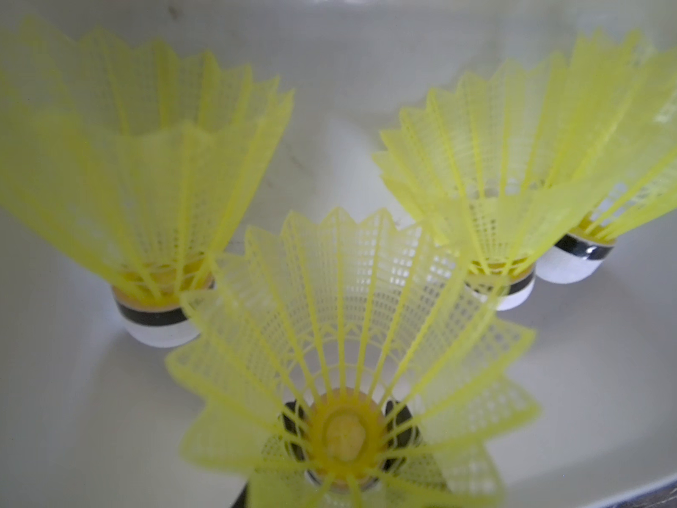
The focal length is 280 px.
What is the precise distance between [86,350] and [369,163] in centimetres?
10.9

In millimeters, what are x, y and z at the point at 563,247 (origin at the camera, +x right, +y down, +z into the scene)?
(83, -2, 104)

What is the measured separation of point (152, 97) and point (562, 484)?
17.5cm

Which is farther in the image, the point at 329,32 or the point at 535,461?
the point at 535,461

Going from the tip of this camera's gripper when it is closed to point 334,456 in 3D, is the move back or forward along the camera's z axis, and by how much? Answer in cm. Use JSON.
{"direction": "back", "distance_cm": 2.2}

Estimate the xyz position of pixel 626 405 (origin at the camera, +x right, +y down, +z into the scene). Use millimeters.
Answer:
(121, 59, 117)

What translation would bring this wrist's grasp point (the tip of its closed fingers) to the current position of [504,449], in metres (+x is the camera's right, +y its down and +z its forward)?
(0.063, 0.020, 0.013)

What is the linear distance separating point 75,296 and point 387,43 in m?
0.12

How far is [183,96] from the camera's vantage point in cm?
8.1

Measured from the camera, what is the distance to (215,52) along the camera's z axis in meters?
0.08

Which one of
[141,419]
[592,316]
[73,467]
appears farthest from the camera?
[592,316]

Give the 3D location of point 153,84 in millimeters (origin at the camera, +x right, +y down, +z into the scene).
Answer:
(-51, -44, 79)

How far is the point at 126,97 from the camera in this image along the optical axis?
0.08m

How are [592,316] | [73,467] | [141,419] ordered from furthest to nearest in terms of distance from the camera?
[592,316] > [141,419] > [73,467]

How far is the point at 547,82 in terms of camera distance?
0.315ft

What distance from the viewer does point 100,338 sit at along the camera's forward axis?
0.10 m

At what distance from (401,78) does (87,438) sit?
0.462 ft

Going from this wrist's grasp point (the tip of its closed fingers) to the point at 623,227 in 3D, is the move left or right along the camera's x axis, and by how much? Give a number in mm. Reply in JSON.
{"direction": "right", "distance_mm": 97}

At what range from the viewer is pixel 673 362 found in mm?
114

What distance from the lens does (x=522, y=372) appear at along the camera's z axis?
138 millimetres

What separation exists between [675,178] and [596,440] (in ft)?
0.31

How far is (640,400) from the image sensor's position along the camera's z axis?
11.6 centimetres

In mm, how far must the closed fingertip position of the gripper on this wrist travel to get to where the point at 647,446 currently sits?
117

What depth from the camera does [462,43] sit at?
90 millimetres

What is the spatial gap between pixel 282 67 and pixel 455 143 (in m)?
0.06

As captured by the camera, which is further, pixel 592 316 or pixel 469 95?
pixel 592 316

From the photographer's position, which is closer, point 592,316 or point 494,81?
point 494,81
